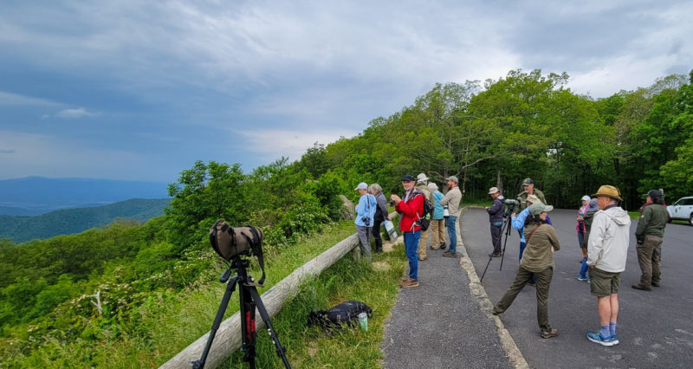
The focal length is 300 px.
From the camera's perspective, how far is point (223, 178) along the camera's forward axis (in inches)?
757

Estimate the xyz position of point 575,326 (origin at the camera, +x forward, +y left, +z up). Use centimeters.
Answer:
(412, -319, -197)

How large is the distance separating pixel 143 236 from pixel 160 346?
4635 centimetres

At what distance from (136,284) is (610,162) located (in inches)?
1812

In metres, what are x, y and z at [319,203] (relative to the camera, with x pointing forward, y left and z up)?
(13.24, 1.22, -0.83)

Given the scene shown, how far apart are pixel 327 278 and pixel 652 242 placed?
5.99m

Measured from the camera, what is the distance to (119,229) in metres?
49.7

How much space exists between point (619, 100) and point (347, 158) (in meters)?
35.9

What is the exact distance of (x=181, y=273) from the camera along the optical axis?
34.9ft

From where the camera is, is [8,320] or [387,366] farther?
[8,320]

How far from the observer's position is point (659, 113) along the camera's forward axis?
28.5 m

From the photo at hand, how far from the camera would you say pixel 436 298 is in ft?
16.4

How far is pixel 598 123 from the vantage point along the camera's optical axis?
3209 cm

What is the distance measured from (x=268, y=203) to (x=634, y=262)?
12877 millimetres

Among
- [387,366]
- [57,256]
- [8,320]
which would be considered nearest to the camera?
[387,366]

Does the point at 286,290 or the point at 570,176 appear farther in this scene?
the point at 570,176

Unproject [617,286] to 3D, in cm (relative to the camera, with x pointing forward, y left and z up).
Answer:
(372, -340, -128)

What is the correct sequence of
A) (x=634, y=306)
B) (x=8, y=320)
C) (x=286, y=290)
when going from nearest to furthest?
(x=286, y=290), (x=634, y=306), (x=8, y=320)

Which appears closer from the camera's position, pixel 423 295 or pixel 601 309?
pixel 601 309

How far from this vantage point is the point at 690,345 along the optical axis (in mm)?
3574

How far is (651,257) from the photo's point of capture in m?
5.57

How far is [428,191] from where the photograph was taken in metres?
7.55

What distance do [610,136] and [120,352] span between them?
42.9 metres
